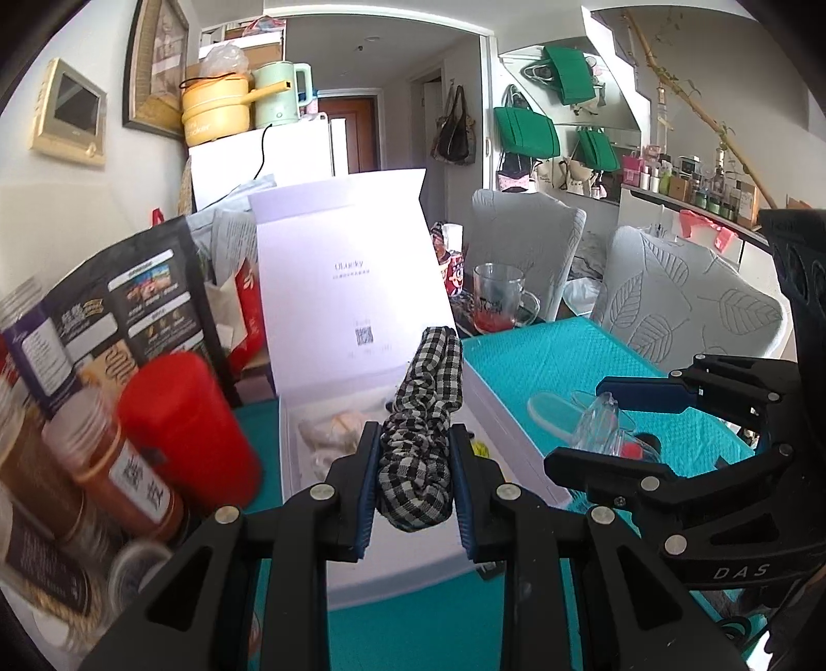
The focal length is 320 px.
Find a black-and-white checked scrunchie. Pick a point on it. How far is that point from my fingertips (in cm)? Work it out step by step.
Where the fingertips would meet: pixel (410, 432), depth: about 13.1 cm
Black-and-white checked scrunchie: pixel (421, 413), depth: about 11.5 cm
Ahead = object depth - fingertip depth = 11.5 - 13.1 = -1.6 cm
Right of the fingertips: about 0.4 cm
Down from the fingertips: about -1.1 cm
Straight-line distance = sqrt(ahead^2 + right^2 + down^2) = sqrt((-1.6)^2 + 0.4^2 + (-1.1)^2) = 2.0 cm
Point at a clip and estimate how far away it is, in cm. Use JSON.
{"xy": [594, 418], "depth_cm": 13.1}
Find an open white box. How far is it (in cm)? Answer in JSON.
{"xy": [506, 413], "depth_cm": 29.8}
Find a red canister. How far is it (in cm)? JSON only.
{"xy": [191, 429], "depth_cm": 20.2}
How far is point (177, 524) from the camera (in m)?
0.163
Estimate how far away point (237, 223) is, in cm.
45.3
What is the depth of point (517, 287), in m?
0.472
